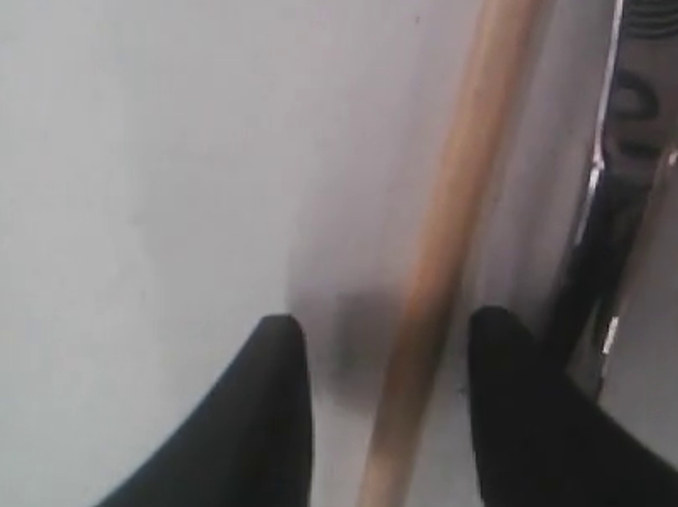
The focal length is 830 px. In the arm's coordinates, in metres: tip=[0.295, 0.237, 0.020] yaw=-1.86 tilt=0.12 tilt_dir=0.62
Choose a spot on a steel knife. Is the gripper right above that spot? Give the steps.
Steel knife: at (629, 118)
Where the gripper would land: (389, 400)
Error right in the picture: about 0.032 m
Error up in the picture: about 0.045 m
Picture right, in the arm's axes = (cos(yaw), sin(yaw)) = (cos(-1.86), sin(-1.86)) = (-0.285, -0.958)
Picture up, in the arm's axes = (-sin(yaw), cos(yaw)) = (0.958, -0.285)
Move = error right * picture right + error up * picture up = 0.032 * (-0.285, -0.958) + 0.045 * (0.958, -0.285) = (0.034, -0.043) m
New position = tip + move = (0.295, 0.237) + (0.034, -0.043) = (0.329, 0.194) m
Distance to move = sqrt(0.034^2 + (-0.043)^2) = 0.055 m
Lined up (within 0.02 m)? 0.055 >= 0.02, so no
